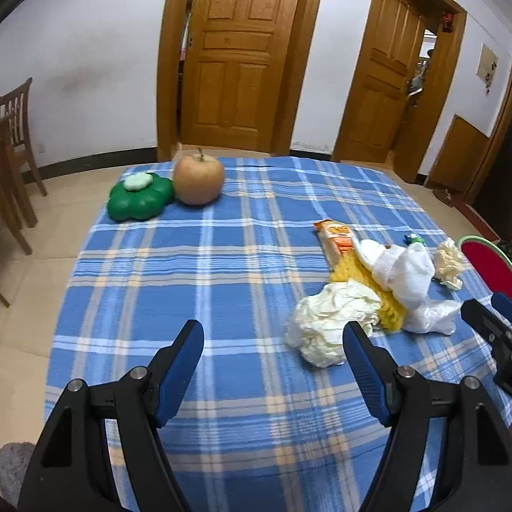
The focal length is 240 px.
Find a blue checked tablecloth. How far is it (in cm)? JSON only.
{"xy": [219, 275], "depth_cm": 21.6}
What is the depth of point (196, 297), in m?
0.195
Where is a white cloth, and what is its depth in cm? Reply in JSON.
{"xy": [401, 271], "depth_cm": 16.7}
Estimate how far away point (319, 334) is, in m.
0.148
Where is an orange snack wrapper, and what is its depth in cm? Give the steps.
Location: (336, 236)
Opposite edges: (321, 247), (354, 235)
Apparent span = √((354 - 321)² + (247 - 235)²) = 35 px
True span ≈ 3.9 cm
Distance = focal length · true span / apparent span = 240 · 3.9 / 35 = 26.7 cm
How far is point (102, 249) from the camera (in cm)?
21.2
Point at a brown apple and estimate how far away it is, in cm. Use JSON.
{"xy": [199, 179], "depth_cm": 25.8}
